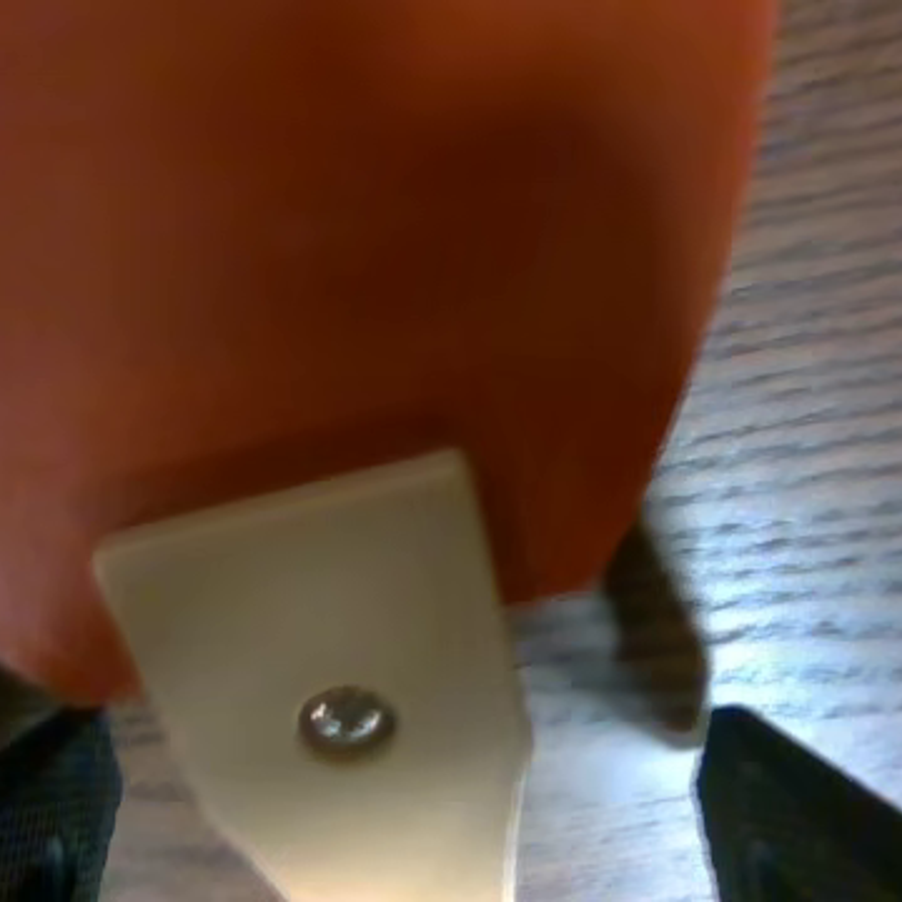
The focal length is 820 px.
If this photo were rotated 90 degrees counterclockwise, would the orange blade at (189,279) be above or below the handle at (339,677)?
below
Shifting the orange blade at (189,279) which way, right or left in the camera view, would widen the horizontal gap between it and the handle at (339,677)?
left
